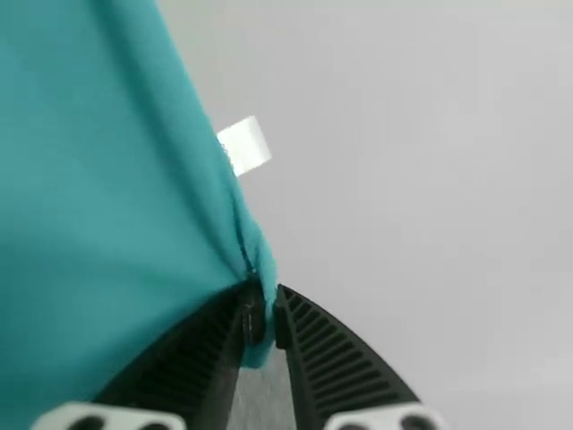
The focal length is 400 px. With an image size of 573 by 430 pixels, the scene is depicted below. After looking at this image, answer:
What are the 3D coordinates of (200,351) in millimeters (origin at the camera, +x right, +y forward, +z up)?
(-22, 95, -32)

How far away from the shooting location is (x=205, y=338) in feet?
0.329

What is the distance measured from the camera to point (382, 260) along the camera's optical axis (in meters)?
0.284

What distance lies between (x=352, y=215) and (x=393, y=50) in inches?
4.18

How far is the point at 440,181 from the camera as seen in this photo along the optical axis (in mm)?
266

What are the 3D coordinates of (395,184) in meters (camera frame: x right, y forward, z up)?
(0.067, 0.269, 0.021)

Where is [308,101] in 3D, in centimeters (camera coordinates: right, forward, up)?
(0.9, 25.5, 7.2)

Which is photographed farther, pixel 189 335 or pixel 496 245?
pixel 496 245

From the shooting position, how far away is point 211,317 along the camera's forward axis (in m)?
0.109

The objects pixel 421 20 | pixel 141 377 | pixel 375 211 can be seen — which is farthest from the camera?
pixel 375 211

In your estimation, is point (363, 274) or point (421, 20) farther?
point (363, 274)

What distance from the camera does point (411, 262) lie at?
11.16 inches

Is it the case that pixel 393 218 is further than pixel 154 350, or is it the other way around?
pixel 393 218

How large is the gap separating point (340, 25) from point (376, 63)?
31 mm

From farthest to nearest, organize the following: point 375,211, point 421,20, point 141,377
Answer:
point 375,211 → point 421,20 → point 141,377

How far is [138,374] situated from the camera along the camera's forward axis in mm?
84

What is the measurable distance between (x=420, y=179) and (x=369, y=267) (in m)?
0.070

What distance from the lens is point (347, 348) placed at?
97mm

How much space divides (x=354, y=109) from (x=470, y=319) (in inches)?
6.78

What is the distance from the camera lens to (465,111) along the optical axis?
253 millimetres

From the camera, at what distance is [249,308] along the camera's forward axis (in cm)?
11.7

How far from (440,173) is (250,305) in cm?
19.1

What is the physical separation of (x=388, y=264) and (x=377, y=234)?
0.080 feet
